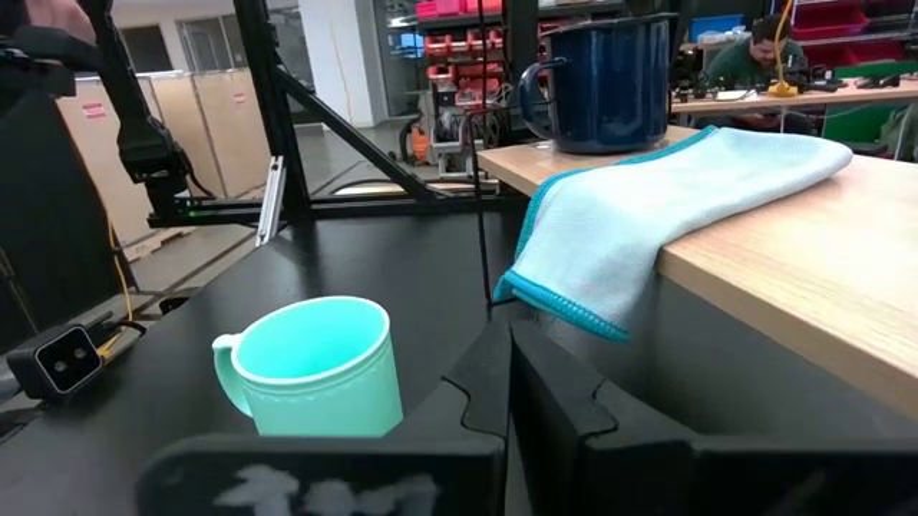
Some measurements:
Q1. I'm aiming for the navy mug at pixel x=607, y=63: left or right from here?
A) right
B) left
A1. A

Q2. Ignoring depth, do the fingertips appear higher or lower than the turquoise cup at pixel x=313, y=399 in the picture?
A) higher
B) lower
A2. A

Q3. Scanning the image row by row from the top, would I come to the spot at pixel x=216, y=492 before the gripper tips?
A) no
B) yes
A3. A

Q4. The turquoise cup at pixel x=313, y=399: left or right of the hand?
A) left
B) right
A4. A

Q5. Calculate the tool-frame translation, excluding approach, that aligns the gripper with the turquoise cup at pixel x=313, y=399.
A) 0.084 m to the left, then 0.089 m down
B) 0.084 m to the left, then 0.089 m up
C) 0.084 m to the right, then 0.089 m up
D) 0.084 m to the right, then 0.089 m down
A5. A

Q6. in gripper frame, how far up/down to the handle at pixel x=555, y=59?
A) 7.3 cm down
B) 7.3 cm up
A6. B

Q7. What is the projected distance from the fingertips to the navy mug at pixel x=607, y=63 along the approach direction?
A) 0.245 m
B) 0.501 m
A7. A

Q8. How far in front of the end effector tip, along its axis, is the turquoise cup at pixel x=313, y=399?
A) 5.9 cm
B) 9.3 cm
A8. B

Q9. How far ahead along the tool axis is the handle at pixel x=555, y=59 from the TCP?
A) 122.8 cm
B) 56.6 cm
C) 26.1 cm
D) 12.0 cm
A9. C

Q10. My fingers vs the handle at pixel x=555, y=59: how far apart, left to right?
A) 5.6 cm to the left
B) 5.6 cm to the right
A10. B

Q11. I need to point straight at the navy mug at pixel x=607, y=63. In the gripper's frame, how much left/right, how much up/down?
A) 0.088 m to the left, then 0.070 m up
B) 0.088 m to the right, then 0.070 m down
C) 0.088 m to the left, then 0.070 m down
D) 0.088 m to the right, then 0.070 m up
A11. D

